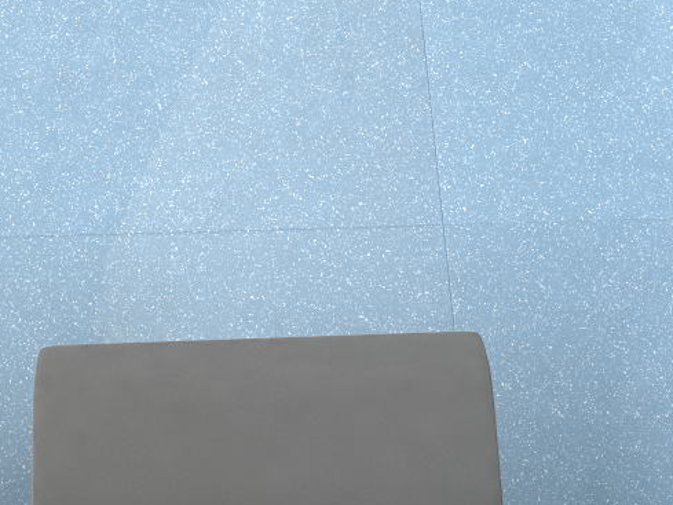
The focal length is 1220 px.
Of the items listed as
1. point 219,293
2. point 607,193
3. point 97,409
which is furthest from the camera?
point 607,193

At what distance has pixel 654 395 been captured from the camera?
1.77m

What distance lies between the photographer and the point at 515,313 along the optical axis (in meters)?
1.80

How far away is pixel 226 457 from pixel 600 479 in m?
0.66

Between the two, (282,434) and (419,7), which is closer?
(282,434)

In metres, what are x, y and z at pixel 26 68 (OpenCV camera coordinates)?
(-0.48, -0.29, 1.89)

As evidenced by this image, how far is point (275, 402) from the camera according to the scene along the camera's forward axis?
130cm

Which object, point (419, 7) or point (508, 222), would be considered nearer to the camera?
point (508, 222)

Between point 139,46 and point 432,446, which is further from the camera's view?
point 139,46

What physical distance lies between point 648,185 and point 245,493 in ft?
3.04

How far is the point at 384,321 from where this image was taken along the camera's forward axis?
5.83 feet

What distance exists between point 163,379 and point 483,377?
346 mm

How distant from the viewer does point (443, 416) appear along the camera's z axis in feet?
4.29

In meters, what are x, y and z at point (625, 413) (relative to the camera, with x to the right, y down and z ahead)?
(0.41, 0.23, 1.75)

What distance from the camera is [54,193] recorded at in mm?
1814

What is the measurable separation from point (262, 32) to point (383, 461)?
890 mm

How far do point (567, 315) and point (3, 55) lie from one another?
952mm

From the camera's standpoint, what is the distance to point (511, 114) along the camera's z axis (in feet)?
6.32

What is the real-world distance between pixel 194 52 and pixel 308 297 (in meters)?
0.45

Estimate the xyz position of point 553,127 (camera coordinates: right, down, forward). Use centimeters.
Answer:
(34, -20, 193)

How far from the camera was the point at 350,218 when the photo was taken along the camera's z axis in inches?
72.3

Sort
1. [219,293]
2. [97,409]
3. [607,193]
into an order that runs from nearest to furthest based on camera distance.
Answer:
1. [97,409]
2. [219,293]
3. [607,193]

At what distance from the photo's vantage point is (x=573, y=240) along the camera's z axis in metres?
1.85
